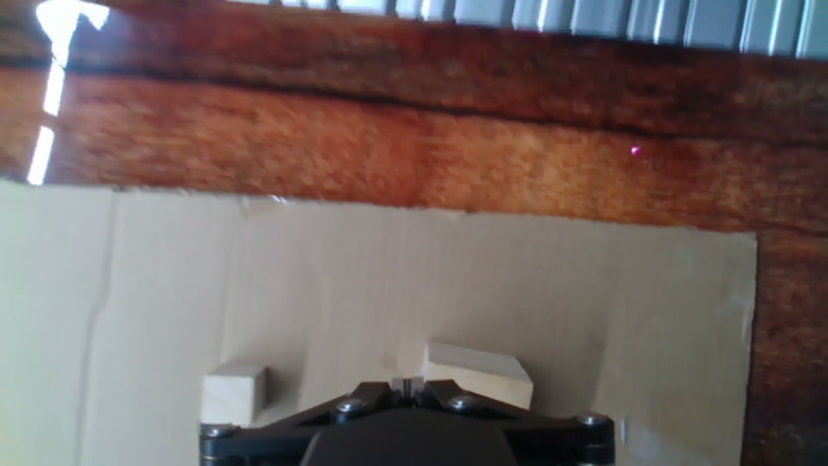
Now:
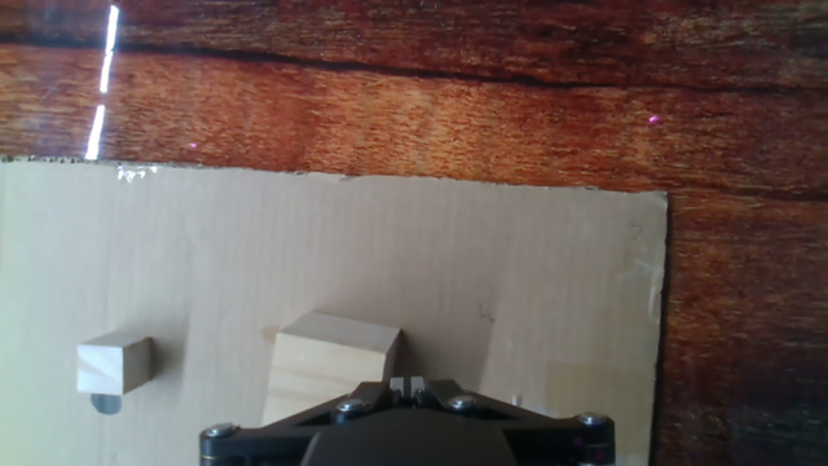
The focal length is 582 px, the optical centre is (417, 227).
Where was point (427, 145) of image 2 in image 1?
[540, 186]
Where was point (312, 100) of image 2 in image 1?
[431, 142]
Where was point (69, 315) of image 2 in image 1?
[184, 346]
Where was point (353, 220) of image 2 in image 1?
[471, 255]
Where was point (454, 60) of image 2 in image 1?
[567, 110]
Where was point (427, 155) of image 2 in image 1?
[539, 195]
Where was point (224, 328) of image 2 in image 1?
[344, 357]
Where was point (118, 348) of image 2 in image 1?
[248, 379]
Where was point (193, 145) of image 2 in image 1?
[314, 181]
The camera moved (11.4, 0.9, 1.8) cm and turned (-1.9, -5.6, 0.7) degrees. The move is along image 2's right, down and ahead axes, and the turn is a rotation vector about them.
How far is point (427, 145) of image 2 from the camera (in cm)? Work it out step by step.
In image 1: (540, 186)
Lens distortion: small
Corrected for the turn = (540, 186) rotated by (1.9, 5.6, -0.7) degrees = (601, 163)
Shift in x = 601 - 427 = 174 px
Pixels from centre = 601 - 417 = 184 px
Depth = (focal length · move right - pixels from centre · move ahead) / shift = (582 · 11.4 - 184 · 1.8) / 174 = (6634.8 - 331.2) / 174 = 6303.6 / 174 = 36.2 cm
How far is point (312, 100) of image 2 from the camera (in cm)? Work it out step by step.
In image 1: (431, 142)
Lens distortion: small
Corrected for the turn = (431, 142) rotated by (1.9, 5.6, -0.7) degrees = (487, 121)
Shift in x = 487 - 312 = 175 px
Pixels from centre = 487 - 417 = 70 px
Depth = (focal length · move right - pixels from centre · move ahead) / shift = (582 · 11.4 - 70 · 1.8) / 175 = (6634.8 - 126) / 175 = 6508.8 / 175 = 37.2 cm
